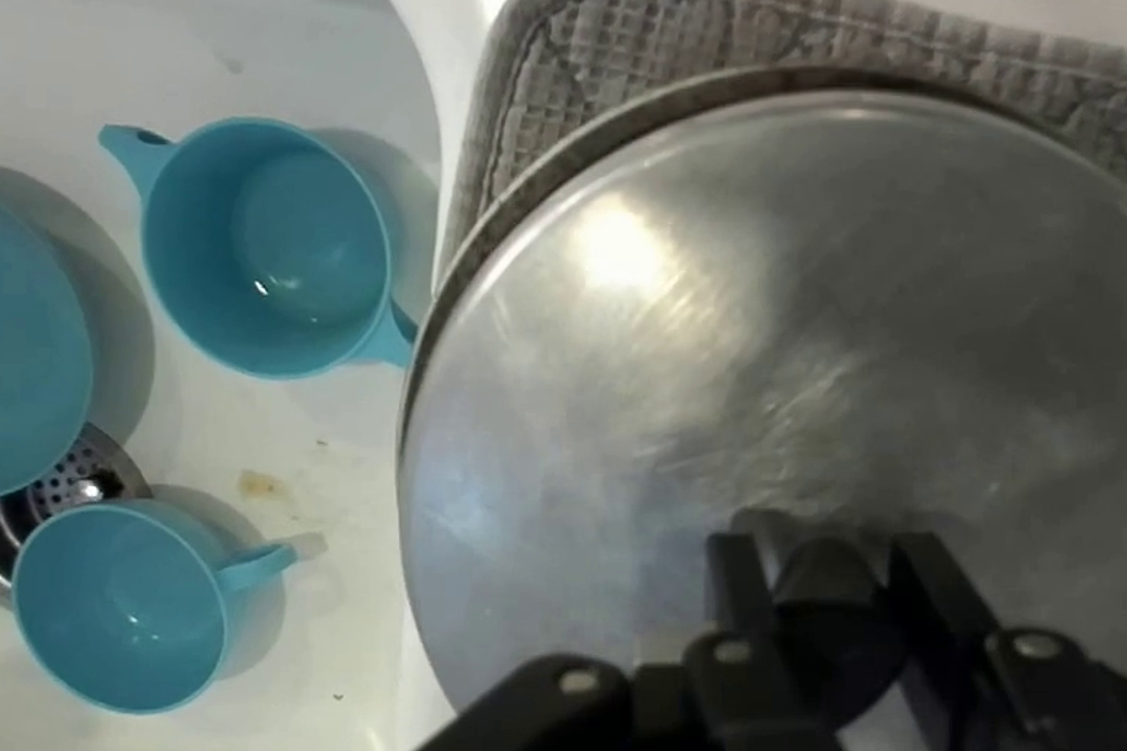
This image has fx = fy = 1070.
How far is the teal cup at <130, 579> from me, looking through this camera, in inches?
20.4 inches
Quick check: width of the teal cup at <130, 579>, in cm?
10.2 centimeters
